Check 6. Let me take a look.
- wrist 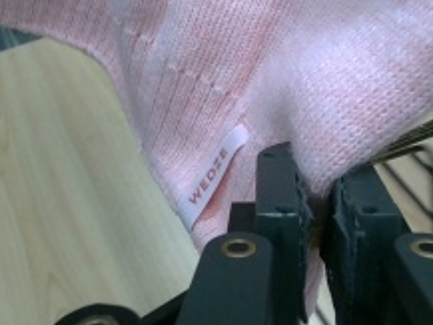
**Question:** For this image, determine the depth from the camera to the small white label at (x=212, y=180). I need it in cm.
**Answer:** 15.0

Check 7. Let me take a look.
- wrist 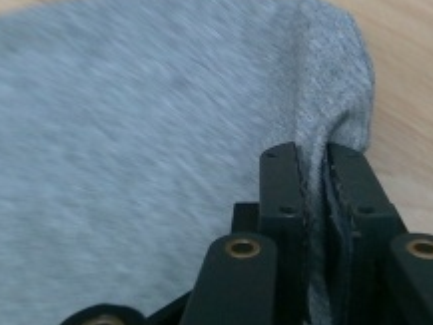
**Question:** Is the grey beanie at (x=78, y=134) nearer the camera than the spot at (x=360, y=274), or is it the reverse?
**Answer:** spot at (x=360, y=274)

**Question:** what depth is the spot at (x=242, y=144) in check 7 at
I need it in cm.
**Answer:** 15.3

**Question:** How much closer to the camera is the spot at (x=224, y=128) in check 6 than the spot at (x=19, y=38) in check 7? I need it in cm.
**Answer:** 3.8

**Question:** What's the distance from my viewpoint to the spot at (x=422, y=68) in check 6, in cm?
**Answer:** 7.4

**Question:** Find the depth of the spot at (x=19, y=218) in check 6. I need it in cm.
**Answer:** 38.0

